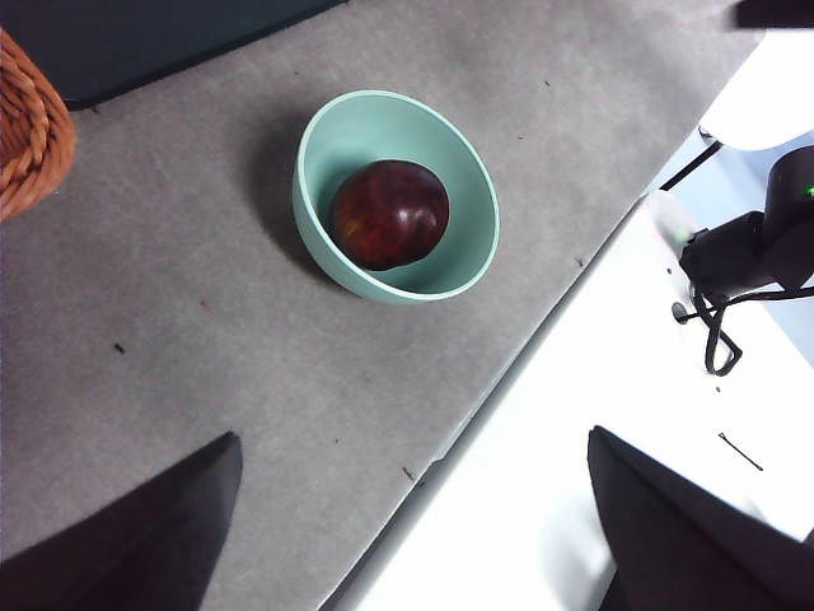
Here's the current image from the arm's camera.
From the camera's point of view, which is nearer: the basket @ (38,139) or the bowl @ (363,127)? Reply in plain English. Closer: the basket
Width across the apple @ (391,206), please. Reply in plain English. It measures about 6.3 cm.
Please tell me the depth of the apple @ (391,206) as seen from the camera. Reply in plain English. Roughly 29.4 cm.
